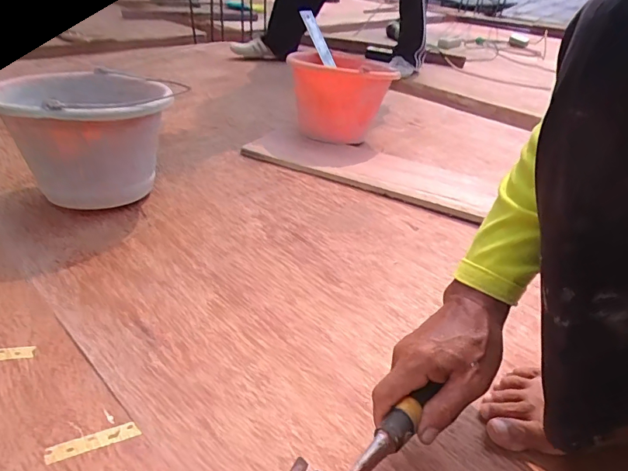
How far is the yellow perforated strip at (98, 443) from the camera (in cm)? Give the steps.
Endpoints: (43, 458), (138, 427)
True span ≈ 8.8 cm
Apparent span = √((138 − 43)² + (458 − 427)²) = 100 px
Focal length ≈ 430 px
Depth = focal length × true span ÷ apparent span = 430 × 8.8 ÷ 100 = 37.8 cm
